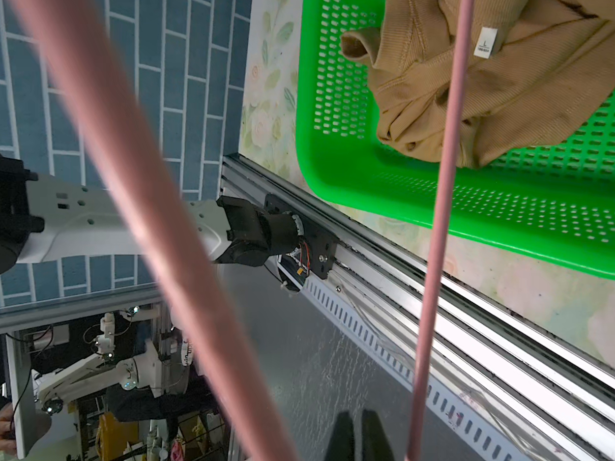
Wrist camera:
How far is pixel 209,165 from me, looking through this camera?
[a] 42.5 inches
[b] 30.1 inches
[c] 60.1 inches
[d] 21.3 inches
b
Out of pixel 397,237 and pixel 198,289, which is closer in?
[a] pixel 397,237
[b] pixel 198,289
b
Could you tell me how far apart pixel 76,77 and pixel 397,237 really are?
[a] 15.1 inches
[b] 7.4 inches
a
